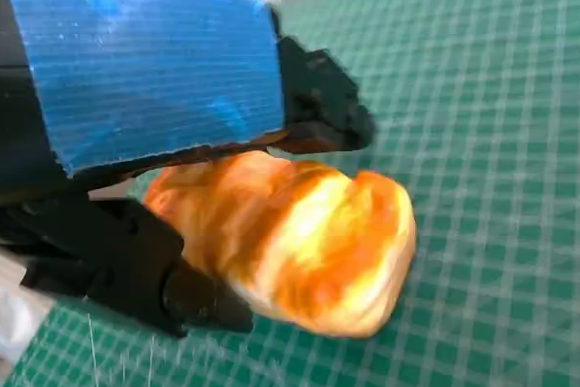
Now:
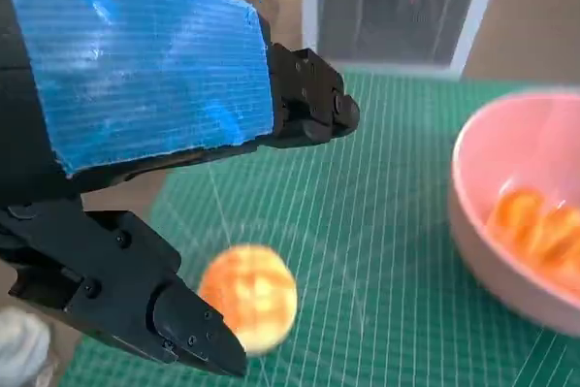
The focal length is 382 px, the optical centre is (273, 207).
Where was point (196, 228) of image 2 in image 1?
[107, 343]
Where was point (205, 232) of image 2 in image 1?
[116, 354]
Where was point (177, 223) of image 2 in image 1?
[84, 329]
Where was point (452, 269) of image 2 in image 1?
out of view
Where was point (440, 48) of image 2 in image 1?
out of view
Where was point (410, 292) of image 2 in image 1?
out of view
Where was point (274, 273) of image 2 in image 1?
out of view
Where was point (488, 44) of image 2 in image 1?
out of view
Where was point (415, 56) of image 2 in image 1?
out of view
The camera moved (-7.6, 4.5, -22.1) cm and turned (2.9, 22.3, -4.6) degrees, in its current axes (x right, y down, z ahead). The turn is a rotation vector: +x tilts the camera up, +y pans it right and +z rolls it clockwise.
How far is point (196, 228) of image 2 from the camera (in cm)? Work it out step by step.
In image 1: (107, 343)
Lens distortion: small
Corrected for the turn = (107, 343) rotated by (-2.9, -22.3, 4.6) degrees = (-145, 388)
Parallax in x = -145 - 196 = -341 px
Pixels from centre = -145 - 273 = -418 px
Depth = (focal length × move right - pixels from centre × move ahead) / parallax = (382 × (-7.6) - (-418) × (-22.1)) / (-341) = (-2903.2 - 9237.8) / (-341) = -12141 / (-341) = 35.6 cm
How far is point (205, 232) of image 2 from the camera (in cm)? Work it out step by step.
In image 1: (116, 354)
Lens distortion: small
Corrected for the turn = (116, 354) rotated by (-2.9, -22.3, 4.6) degrees = (-131, 402)
Parallax in x = -131 - 205 = -336 px
Pixels from centre = -131 - 273 = -404 px
Depth = (focal length × move right - pixels from centre × move ahead) / parallax = (382 × (-7.6) - (-404) × (-22.1)) / (-336) = (-2903.2 - 8928.4) / (-336) = -11831.6 / (-336) = 35.2 cm
